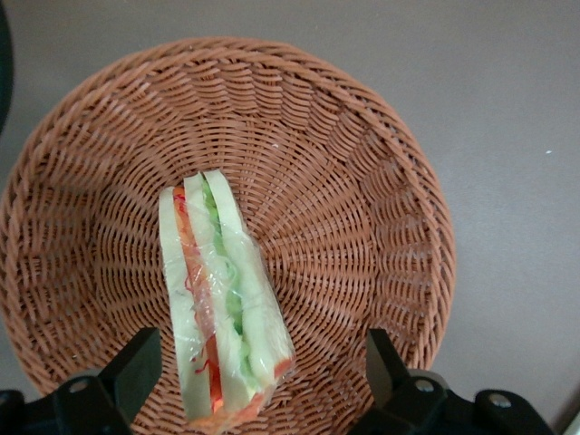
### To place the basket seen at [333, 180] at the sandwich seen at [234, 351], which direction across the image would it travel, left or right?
Left

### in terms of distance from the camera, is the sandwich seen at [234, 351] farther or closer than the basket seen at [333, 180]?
Closer

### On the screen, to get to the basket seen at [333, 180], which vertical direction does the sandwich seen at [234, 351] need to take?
Up

